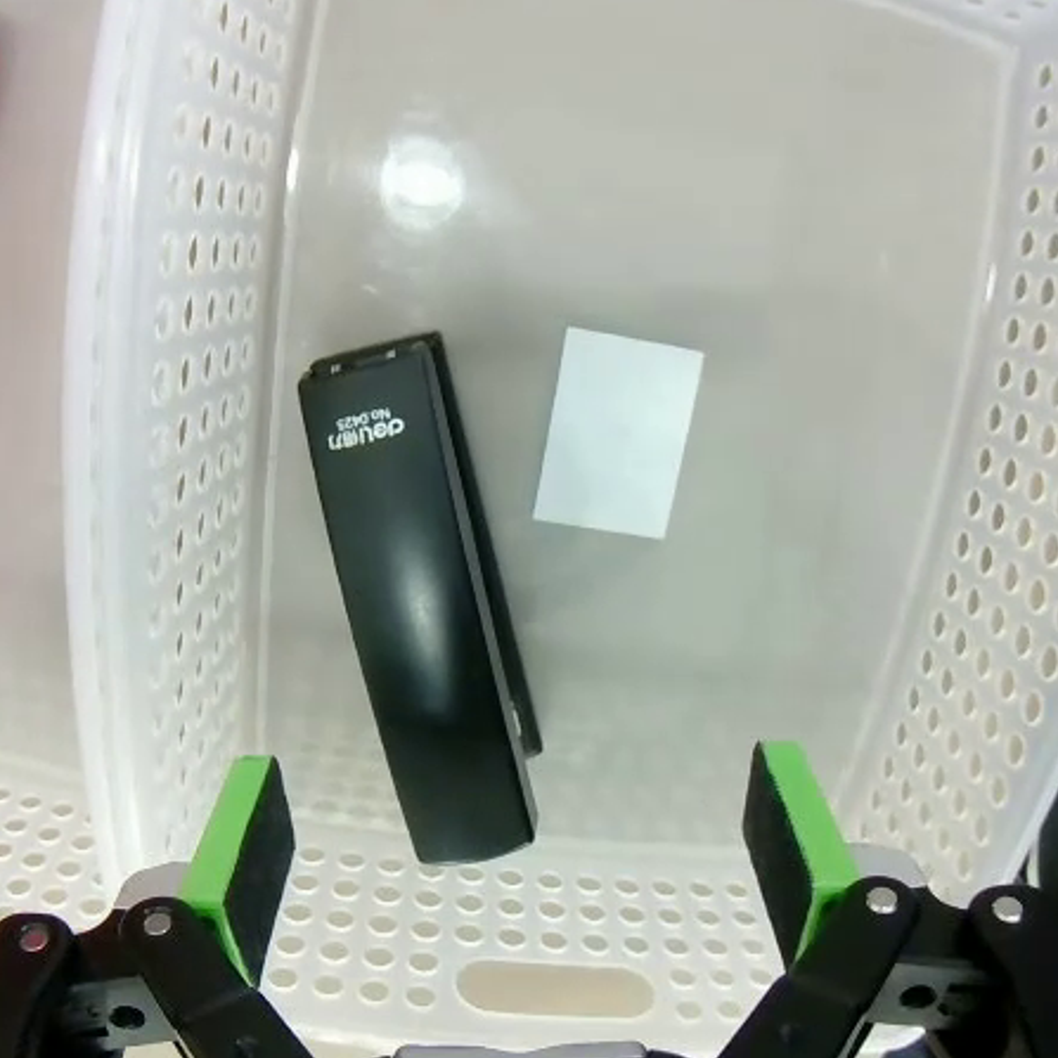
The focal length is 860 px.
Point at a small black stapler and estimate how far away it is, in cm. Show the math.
Position in the image: (422, 592)
Edge pixels: (362, 348), (489, 860)
Size in pixels = √((489 − 362)² + (860 − 348)²) = 528 px
Physical size ≈ 11.6 cm
Distance = focal length × physical size ÷ size in pixels = 860 × 11.6 ÷ 528 = 18.9 cm
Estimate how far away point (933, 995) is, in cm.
8.6
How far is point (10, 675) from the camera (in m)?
0.24
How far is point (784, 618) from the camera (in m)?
0.23
